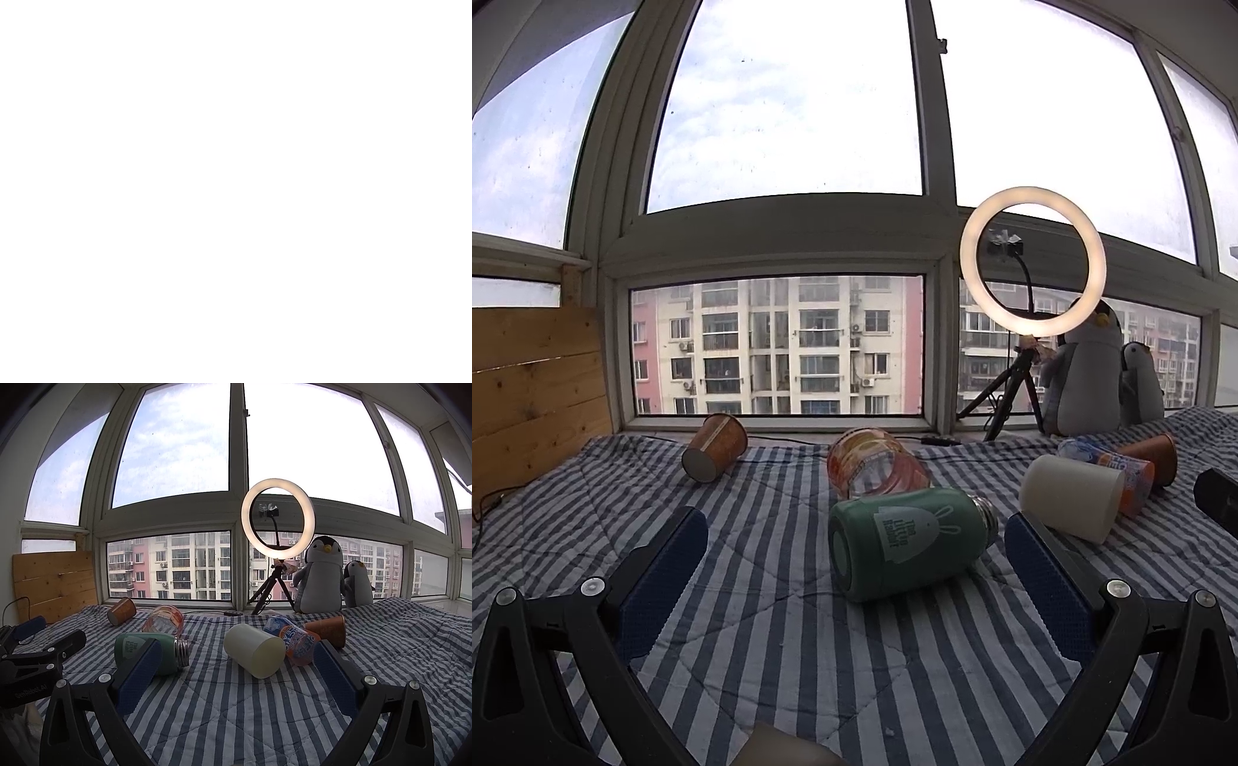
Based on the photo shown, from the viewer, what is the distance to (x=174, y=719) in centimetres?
16.8

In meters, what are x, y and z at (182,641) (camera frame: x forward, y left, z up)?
(0.282, 0.089, -0.089)

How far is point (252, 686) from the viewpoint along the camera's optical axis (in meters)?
0.244

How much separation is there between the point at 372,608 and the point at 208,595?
0.634 m

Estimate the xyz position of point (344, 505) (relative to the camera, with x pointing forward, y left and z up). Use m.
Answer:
(0.604, -0.449, 0.342)

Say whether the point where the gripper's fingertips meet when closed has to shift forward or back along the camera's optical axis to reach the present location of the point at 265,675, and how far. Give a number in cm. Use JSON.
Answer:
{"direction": "forward", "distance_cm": 13.6}

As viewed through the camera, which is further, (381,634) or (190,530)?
(190,530)

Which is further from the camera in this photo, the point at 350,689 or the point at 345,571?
the point at 345,571

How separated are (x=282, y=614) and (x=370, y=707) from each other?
0.595 metres

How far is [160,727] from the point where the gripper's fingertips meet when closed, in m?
0.157

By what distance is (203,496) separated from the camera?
2.009 ft

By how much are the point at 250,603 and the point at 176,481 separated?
59.0cm

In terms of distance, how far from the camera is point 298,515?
1.909 feet

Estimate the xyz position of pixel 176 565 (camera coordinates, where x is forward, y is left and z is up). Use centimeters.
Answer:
(72.4, 25.1, 9.1)

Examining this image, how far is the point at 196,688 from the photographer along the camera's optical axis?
23.7 centimetres

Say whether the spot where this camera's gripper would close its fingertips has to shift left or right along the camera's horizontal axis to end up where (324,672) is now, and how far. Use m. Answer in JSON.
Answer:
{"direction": "right", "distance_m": 0.049}

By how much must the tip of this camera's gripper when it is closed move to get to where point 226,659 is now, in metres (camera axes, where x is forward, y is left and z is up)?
(0.197, 0.021, -0.099)

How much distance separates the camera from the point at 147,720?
15.7 cm

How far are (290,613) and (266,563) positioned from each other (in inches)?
8.16

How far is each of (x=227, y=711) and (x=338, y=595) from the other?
54.6cm

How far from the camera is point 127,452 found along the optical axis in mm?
605

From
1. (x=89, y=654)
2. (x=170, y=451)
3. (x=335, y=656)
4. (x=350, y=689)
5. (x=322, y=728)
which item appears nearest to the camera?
(x=350, y=689)

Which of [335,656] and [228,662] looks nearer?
[335,656]

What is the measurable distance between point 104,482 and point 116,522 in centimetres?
26.4

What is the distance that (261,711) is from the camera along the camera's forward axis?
187 mm

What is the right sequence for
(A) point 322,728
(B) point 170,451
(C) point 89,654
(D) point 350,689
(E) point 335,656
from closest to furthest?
(D) point 350,689 → (E) point 335,656 → (A) point 322,728 → (C) point 89,654 → (B) point 170,451

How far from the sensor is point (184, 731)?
151 mm
